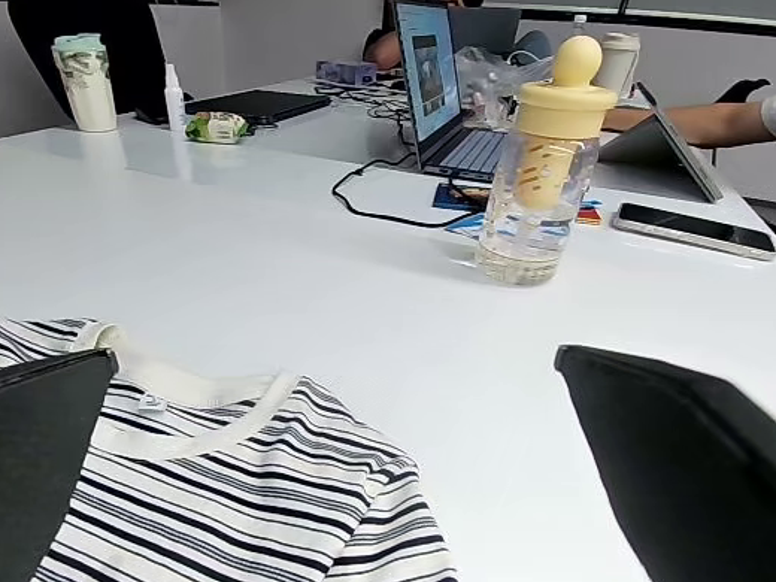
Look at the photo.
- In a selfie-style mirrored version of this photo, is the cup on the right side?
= yes
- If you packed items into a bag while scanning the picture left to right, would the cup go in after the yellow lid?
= no
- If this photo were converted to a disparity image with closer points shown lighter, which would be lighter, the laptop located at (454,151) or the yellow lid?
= the yellow lid
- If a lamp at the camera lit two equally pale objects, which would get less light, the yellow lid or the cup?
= the cup
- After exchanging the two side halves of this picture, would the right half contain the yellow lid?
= no
